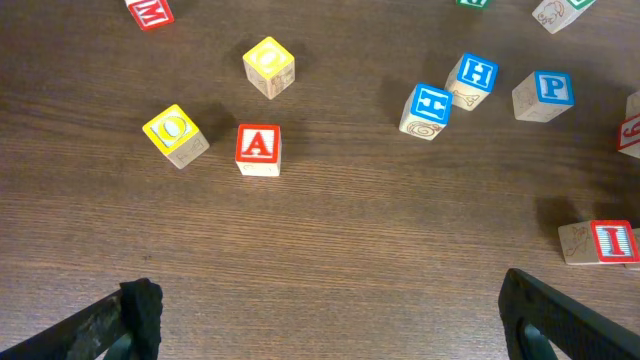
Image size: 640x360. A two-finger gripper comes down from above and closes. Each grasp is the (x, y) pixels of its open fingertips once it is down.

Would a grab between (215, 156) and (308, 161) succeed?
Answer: Yes

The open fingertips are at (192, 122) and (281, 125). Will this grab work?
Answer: No

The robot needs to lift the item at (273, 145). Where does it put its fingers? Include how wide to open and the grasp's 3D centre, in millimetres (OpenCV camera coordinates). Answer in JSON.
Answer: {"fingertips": [[229, 156], [295, 157]], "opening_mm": 51, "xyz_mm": [-46, -19, 257]}

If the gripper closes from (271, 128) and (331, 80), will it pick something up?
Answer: No

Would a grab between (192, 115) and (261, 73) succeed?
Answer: No

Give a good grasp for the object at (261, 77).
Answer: [[240, 99], [299, 53]]

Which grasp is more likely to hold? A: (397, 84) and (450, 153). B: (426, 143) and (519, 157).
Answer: A

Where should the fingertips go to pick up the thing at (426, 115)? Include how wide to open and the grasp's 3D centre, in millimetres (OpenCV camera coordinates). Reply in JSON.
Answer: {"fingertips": [[390, 108], [451, 127]], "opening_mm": 54, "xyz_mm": [85, -53, 276]}

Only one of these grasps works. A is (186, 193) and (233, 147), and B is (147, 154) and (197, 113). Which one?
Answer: B

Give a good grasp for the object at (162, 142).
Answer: [[153, 162], [208, 123]]

